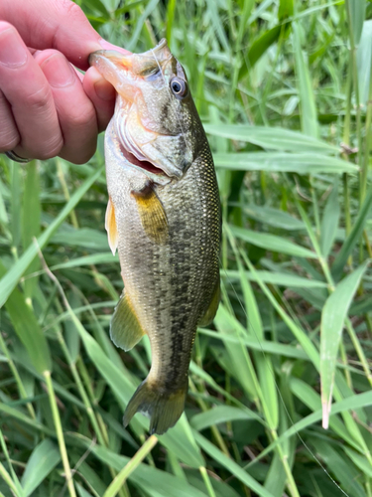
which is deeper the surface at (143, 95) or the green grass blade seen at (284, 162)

the green grass blade seen at (284, 162)

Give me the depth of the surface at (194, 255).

roughly 0.223 metres

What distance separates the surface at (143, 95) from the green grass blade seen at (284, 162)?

roughly 0.114 metres

